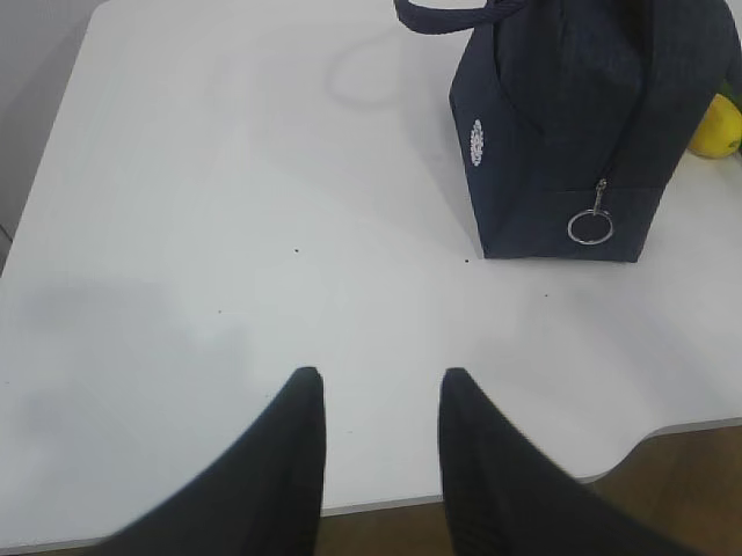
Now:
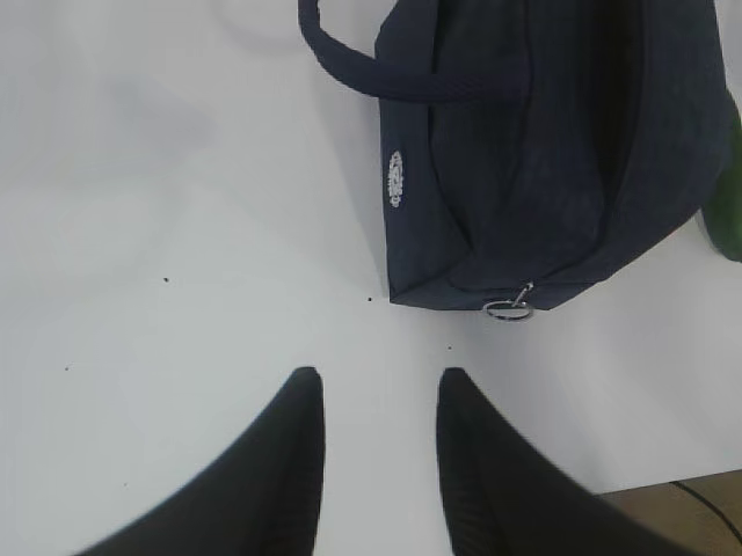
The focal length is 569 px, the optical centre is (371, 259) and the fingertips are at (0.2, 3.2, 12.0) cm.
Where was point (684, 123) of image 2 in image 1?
out of view
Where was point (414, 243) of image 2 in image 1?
[498, 175]
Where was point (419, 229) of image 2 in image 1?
[500, 158]
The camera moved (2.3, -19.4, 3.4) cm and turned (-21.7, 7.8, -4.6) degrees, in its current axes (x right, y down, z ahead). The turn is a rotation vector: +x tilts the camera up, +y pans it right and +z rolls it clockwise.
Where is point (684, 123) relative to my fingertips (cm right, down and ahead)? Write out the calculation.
Same point in image 1: out of view, so can't triangulate
Estimated depth ≈ 23.3 cm
Right of the camera = (x − centre x) × depth / focal length = (684 − 371) × 23.3 / 569 = 12.8 cm
Down from the camera = (y − centre y) × depth / focal length = (123 − 259) × 23.3 / 569 = -5.6 cm
From the fingertips = (right, down, depth) − fingertips = (12.8, -5.6, 23.3) − (0.2, 3.2, 12.0) = (12.6, -8.8, 11.3) cm
Is that point where the fingertips would close? no
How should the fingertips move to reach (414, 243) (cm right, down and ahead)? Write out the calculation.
Same point in image 1: (498, 175)
Lens distortion: small
Without the rotation = (498, 175) rotated by (21.7, -7.8, 4.6) degrees = (446, -56)
Parallax in y = -56 − 243 = -299 px
Pixels from centre = -56 − 259 = -315 px
Depth = (focal length × move down − pixels from centre × move ahead) / parallax = (569 × (-19.4) − (-315) × 3.4) / (-299) = (-11038.6 − (-1071)) / (-299) = -9967.6 / (-299) = 33.3 cm
Right of the camera = (x − centre x) × depth / focal length = (414 − 371) × 33.3 / 569 = 2.5 cm
Down from the camera = (y − centre y) × depth / focal length = (243 − 259) × 33.3 / 569 = -0.9 cm
From the fingertips = (right, down, depth) − fingertips = (2.5, -0.9, 33.3) − (0.2, 3.2, 12.0) = (2.3, -4.1, 21.3) cm
Is that point where the fingertips would close? no
